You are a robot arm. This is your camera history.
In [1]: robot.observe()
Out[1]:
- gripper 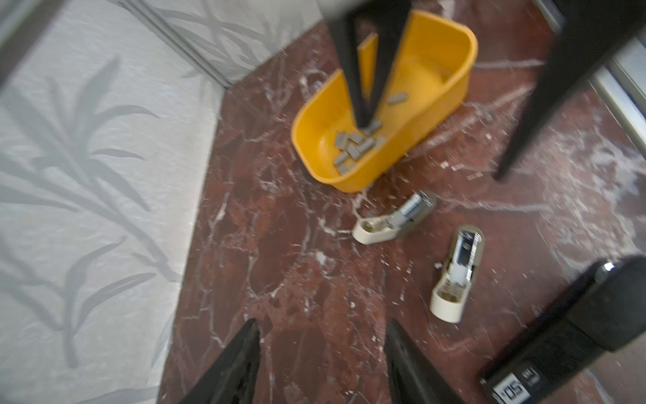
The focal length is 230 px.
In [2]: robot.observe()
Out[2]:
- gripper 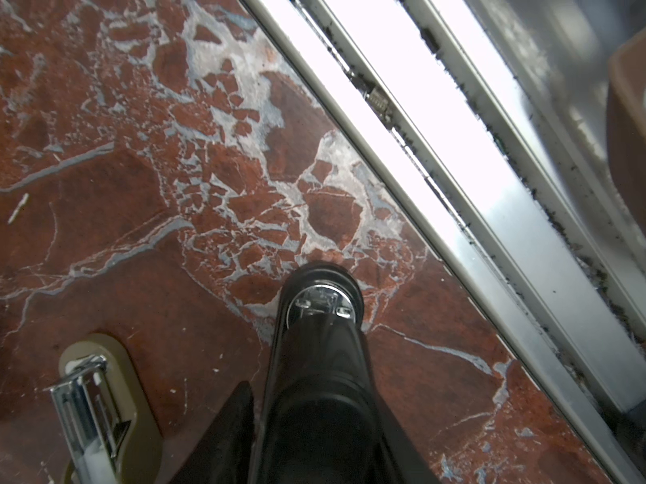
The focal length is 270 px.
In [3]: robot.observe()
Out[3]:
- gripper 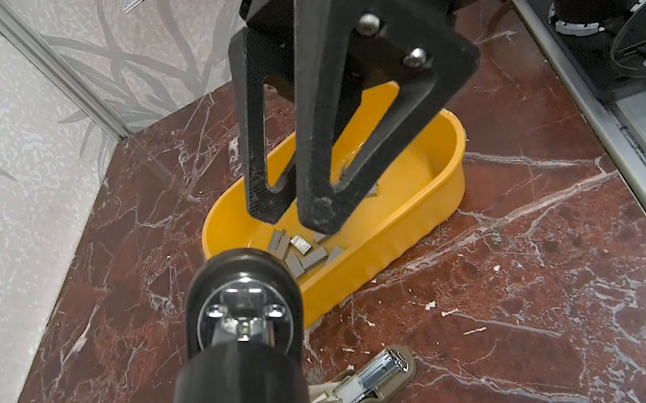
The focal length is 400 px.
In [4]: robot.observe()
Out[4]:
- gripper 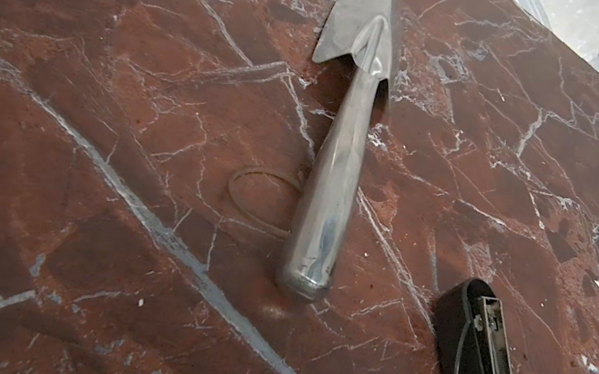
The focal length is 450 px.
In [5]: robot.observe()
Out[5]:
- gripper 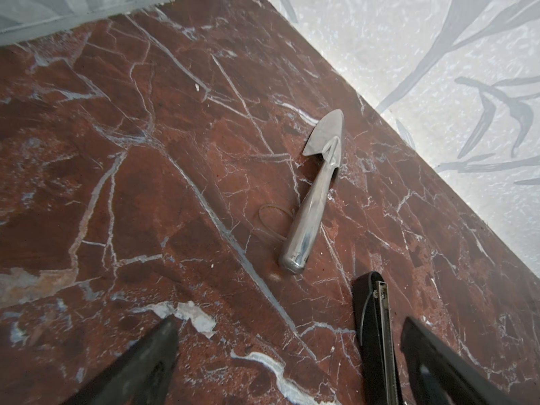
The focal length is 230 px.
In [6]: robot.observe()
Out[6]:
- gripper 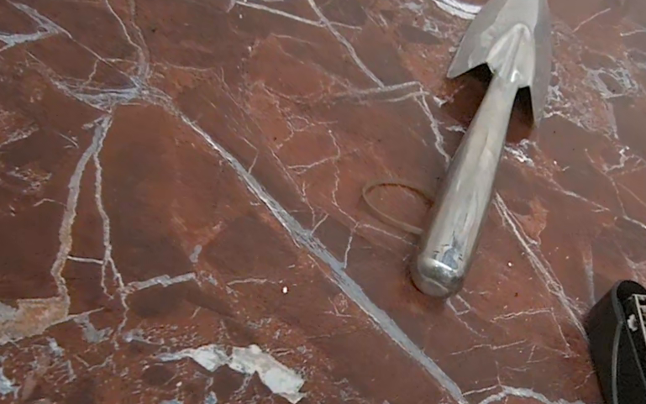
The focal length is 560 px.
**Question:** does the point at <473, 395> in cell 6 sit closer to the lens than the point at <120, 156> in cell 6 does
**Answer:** yes

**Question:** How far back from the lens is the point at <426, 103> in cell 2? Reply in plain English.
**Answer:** That's 11.2 centimeters.

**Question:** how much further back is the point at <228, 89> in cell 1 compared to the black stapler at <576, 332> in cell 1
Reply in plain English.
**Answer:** 58.9 centimeters, approximately.

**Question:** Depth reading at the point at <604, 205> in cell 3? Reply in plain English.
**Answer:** Its depth is about 33.8 centimeters.

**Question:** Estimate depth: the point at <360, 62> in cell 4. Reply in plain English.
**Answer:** 27.0 centimeters from the camera.

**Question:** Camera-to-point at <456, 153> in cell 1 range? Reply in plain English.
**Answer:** 28.5 centimeters from the camera.

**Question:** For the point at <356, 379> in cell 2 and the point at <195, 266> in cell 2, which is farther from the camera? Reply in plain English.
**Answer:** The point at <195, 266> in cell 2 is farther.

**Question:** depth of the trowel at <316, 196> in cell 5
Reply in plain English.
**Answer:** Around 23.5 centimeters.

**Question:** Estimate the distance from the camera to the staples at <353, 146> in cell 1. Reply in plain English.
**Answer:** Approximately 36.7 centimeters.

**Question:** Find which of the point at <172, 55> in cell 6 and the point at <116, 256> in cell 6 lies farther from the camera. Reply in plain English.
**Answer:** The point at <172, 55> in cell 6 sits farther back.

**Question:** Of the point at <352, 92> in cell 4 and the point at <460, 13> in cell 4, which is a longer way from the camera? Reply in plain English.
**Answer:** It would be the point at <460, 13> in cell 4.

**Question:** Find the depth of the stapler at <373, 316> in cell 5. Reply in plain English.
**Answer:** The camera is 21.6 centimeters from the stapler at <373, 316> in cell 5.

